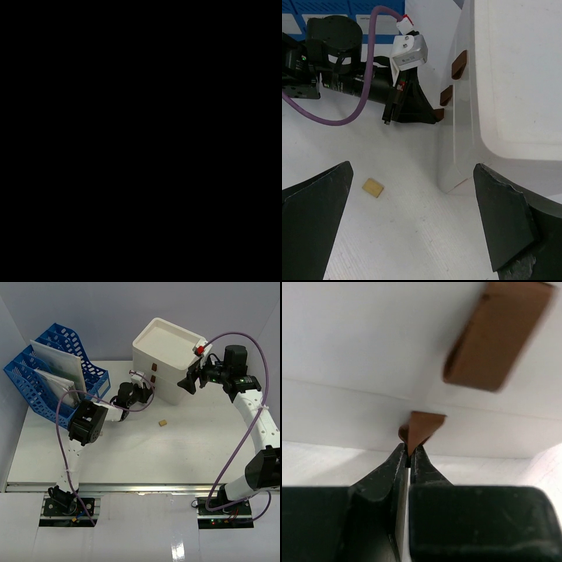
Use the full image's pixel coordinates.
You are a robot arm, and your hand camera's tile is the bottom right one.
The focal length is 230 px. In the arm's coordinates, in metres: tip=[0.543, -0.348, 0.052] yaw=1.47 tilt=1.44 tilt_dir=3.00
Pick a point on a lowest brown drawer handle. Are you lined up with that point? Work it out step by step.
Lowest brown drawer handle: pixel (422, 428)
Going straight down, the gripper lands at: (411, 449)
Error right in the image ≈ -0.001 m
Error up in the image ≈ 0.002 m
Image right, in the arm's axes = (cos(yaw), sin(yaw)) = (cos(1.47), sin(1.47)) = (0.101, 0.995)
Image up, in the arm's axes = (-sin(yaw), cos(yaw)) = (-0.995, 0.101)
Move = error right * image right + error up * image up = -0.001 * (0.101, 0.995) + 0.002 * (-0.995, 0.101) = (-0.002, -0.001) m
Target = tip + move = (0.543, -0.348) + (-0.002, -0.001) = (0.541, -0.349) m
Length of the move = sqrt((-0.002)^2 + (-0.001)^2) = 0.002 m
Lined up (within 0.02 m)? 0.002 < 0.02, so yes
